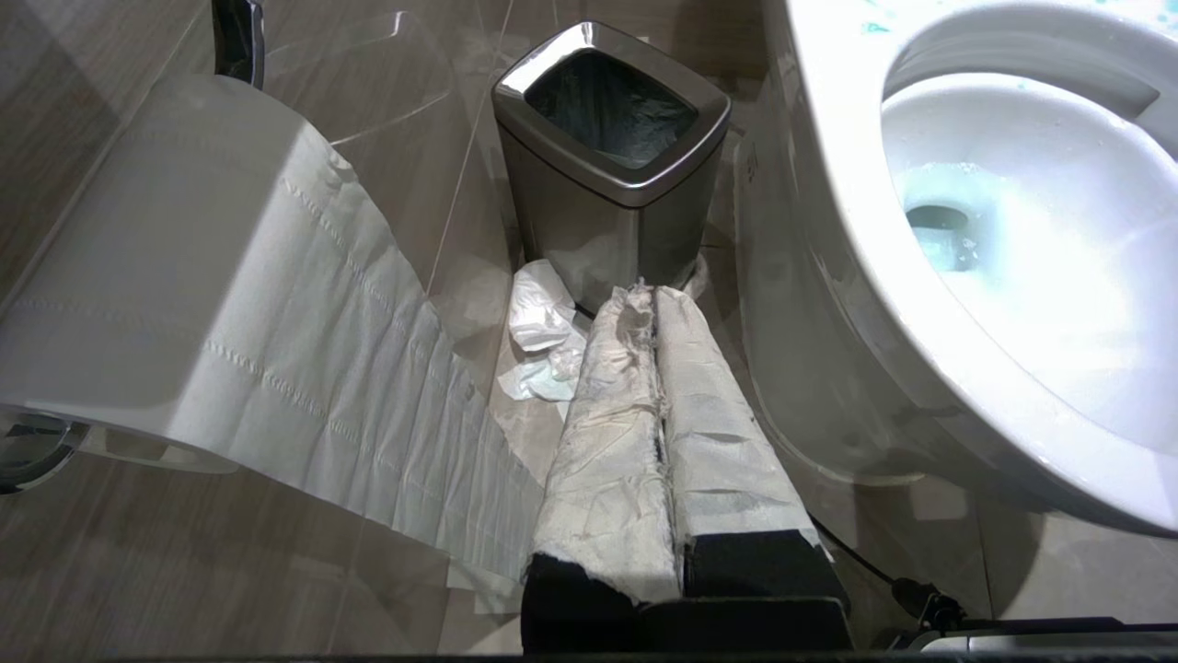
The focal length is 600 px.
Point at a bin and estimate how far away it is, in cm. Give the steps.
Position in the image: (611, 118)
Edge pixels: (511, 185), (723, 137)
Apparent span = √((723 - 511)² + (185 - 137)²) = 217 px
True span ≈ 25.0 cm
Depth = focal length · true span / apparent span = 600 · 25.0 / 217 = 69.1 cm
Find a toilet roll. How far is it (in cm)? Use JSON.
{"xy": [223, 330], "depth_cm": 15.2}
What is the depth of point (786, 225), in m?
0.524
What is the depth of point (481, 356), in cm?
76.1
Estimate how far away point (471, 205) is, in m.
0.669
